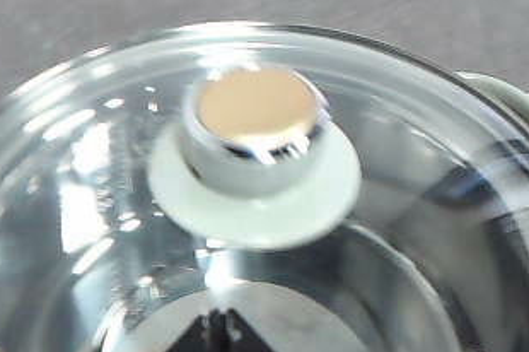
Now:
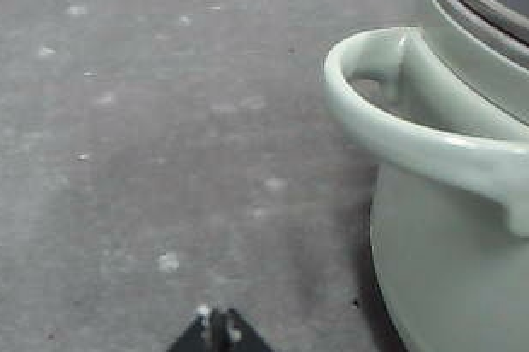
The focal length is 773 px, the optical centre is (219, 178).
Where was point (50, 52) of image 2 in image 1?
out of view
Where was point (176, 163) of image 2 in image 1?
out of view
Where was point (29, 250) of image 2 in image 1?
out of view
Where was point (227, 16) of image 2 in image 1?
out of view
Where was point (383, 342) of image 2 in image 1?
out of view
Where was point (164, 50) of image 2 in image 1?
out of view
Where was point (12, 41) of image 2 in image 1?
out of view
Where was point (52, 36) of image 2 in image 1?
out of view
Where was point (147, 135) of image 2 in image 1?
out of view
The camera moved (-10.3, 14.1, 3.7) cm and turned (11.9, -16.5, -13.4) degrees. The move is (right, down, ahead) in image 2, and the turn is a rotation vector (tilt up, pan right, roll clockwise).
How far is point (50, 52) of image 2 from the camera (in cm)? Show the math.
Match in image 1: out of view, so can't triangulate
Depth by eye: about 50.8 cm
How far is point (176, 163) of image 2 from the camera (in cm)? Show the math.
Match in image 1: out of view, so can't triangulate
Depth by eye: about 39.4 cm
